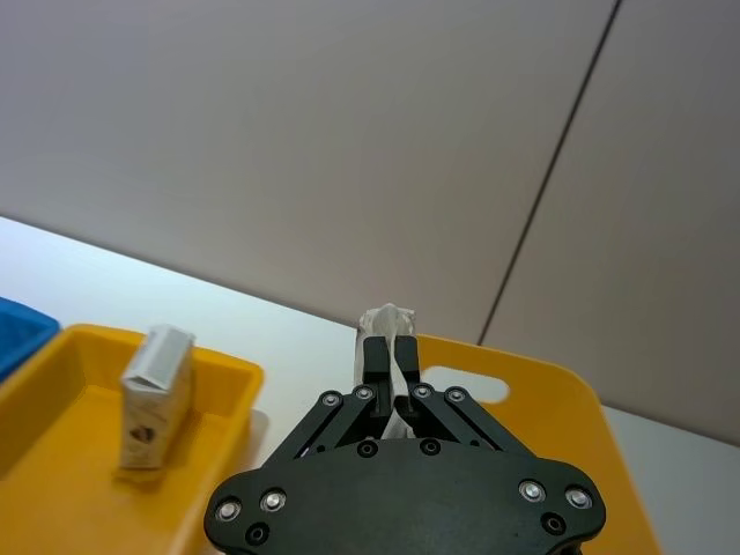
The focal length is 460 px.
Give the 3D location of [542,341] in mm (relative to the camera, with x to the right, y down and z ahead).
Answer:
(196, 75, 521)

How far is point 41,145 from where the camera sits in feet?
1.718

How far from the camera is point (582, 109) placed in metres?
0.383

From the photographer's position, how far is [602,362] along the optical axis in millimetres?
520

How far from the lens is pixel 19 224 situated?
0.579 m

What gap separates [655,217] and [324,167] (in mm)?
316

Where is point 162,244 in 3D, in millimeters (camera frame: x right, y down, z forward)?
(-261, -40, 563)

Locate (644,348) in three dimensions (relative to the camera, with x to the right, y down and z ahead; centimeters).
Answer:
(30.0, 7.9, 49.5)

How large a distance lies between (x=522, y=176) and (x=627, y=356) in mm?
252

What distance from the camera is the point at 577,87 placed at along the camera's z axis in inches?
14.77

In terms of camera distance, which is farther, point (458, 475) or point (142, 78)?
point (142, 78)

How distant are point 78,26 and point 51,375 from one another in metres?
0.331

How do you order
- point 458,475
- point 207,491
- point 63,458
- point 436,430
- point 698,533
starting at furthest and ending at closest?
1. point 698,533
2. point 63,458
3. point 207,491
4. point 436,430
5. point 458,475

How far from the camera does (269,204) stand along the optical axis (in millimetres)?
496

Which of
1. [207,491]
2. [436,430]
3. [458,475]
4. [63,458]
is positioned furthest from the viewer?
[63,458]

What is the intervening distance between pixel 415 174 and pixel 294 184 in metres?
0.129

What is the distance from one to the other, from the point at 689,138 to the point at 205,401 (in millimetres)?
475

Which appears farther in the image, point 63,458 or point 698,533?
point 698,533

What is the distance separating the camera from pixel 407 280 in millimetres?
513

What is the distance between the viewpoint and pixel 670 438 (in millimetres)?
530

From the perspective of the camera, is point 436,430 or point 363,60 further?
point 363,60

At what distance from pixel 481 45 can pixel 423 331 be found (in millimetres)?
313

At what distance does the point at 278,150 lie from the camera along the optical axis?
1.505ft
